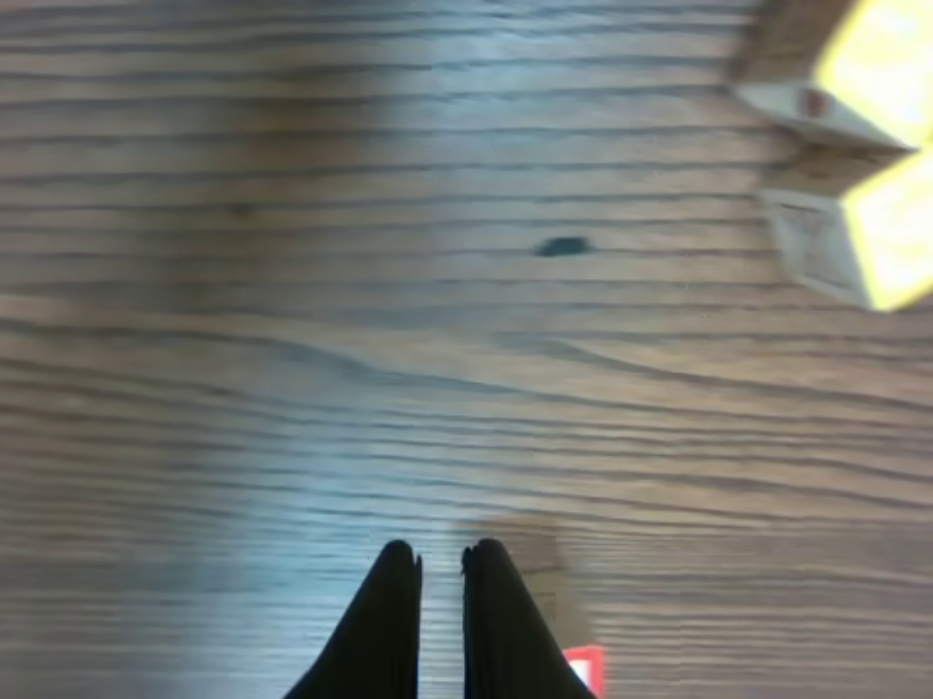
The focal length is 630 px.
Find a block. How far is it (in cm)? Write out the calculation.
Pixel: (887, 220)
Opposite edges: (875, 151), (897, 307)
Span in the image = √((897 - 875)² + (307 - 151)²) = 158 px
Actual span ≈ 3.4 cm
Depth = focal length · actual span / span in the image = 630 · 3.4 / 158 = 13.6 cm
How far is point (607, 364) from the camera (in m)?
0.17
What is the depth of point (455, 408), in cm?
16.7
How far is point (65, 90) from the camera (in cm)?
13.3
